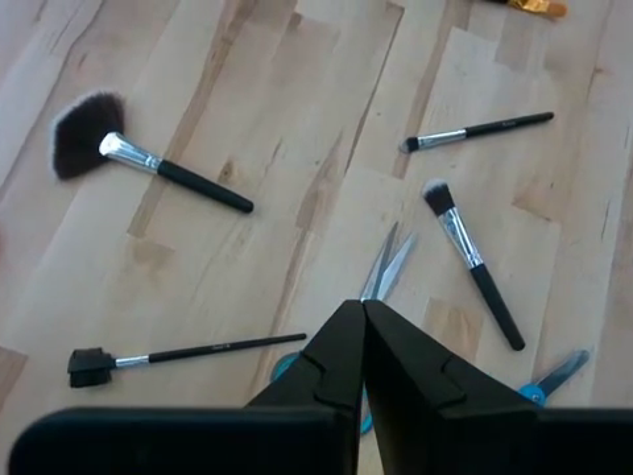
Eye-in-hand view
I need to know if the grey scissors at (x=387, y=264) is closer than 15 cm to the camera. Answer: no
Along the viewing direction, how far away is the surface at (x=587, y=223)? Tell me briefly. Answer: I'd estimate 33.5 cm.
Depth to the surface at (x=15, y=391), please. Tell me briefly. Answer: Looks like 26.9 cm.
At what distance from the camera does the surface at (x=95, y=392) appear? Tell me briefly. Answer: I'd say 27.3 cm.
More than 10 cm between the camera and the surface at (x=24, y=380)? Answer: yes
